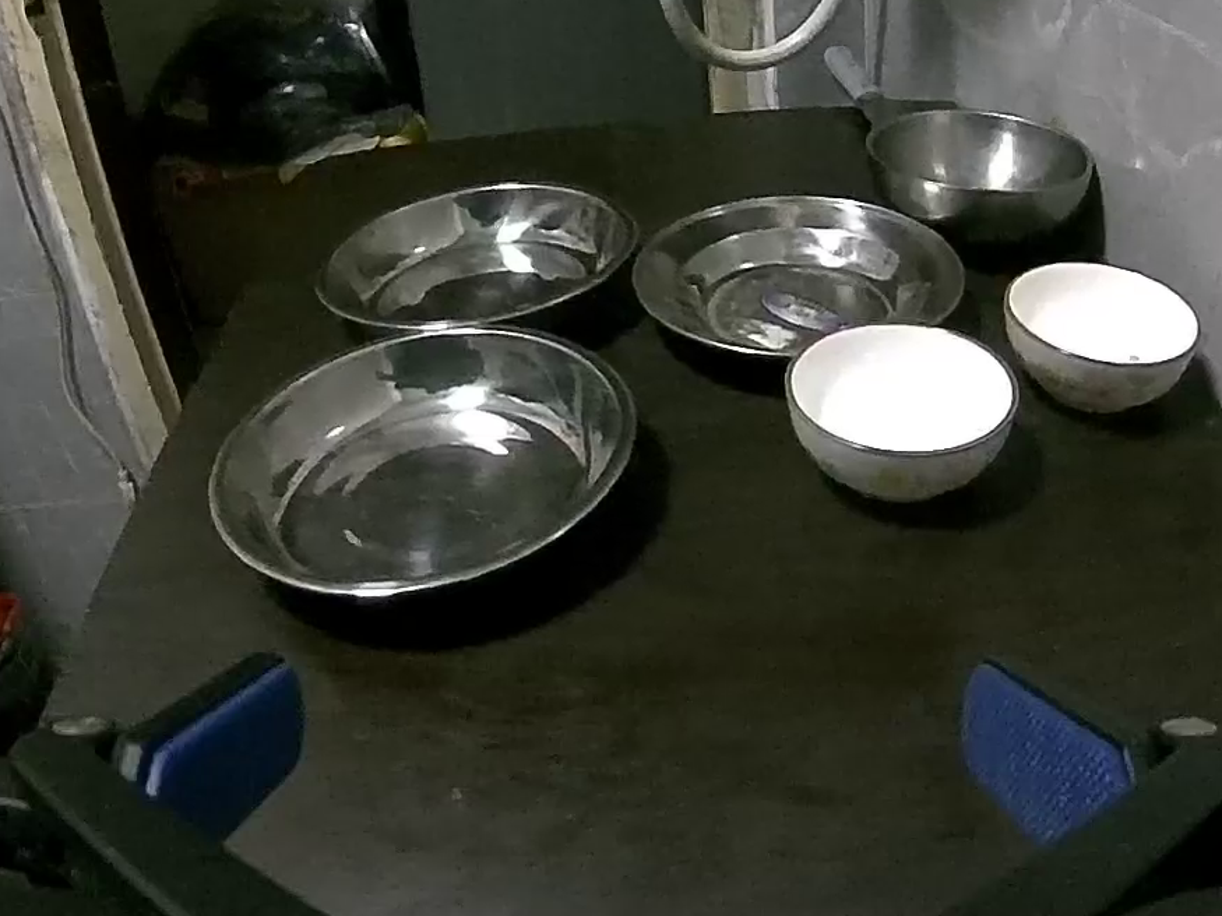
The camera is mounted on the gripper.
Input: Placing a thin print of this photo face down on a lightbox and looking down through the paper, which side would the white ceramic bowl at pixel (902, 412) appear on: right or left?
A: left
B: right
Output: A: left
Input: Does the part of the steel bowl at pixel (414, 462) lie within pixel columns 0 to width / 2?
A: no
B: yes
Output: B: yes
